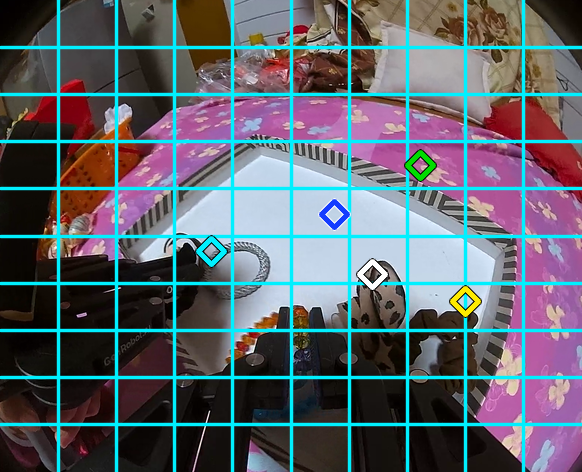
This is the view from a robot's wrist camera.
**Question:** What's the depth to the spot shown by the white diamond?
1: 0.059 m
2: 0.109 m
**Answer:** 2

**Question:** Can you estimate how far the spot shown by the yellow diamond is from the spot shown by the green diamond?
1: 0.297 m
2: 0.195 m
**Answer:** 2

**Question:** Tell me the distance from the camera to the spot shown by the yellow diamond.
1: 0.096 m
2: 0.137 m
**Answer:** 2

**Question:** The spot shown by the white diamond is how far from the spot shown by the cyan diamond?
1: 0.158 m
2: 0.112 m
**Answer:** 1

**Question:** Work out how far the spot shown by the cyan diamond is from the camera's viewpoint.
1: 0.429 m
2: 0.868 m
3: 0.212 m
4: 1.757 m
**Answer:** 3

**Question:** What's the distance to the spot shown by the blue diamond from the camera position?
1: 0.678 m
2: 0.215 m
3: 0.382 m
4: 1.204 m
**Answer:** 2

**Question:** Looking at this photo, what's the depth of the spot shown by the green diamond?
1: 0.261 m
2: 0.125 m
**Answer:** 1

